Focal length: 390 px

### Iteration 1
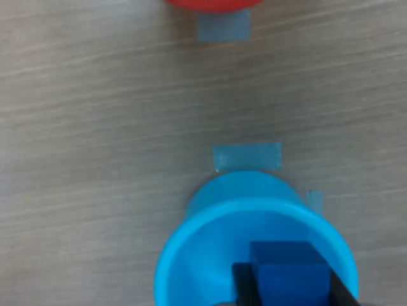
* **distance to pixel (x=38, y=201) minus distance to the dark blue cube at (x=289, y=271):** 5.3 in
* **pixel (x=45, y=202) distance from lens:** 10.5 in

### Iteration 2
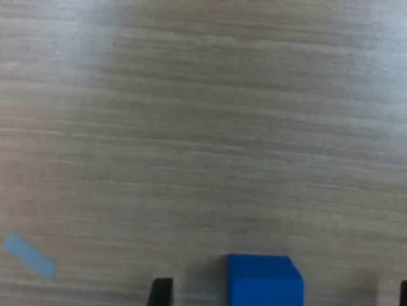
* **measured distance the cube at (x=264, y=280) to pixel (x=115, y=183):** 2.7 in
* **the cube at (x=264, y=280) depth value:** 5.3 in
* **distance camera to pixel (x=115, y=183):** 6.1 in
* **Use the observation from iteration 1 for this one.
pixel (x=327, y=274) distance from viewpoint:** 5.2 in
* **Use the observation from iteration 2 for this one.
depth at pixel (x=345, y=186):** 6.2 in
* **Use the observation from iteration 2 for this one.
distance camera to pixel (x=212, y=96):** 6.0 in
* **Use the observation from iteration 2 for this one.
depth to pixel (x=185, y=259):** 6.3 in
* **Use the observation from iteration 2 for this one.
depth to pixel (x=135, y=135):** 6.1 in
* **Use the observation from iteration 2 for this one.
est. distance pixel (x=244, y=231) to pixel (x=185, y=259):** 1.0 in
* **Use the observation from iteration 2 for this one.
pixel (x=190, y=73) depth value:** 6.0 in
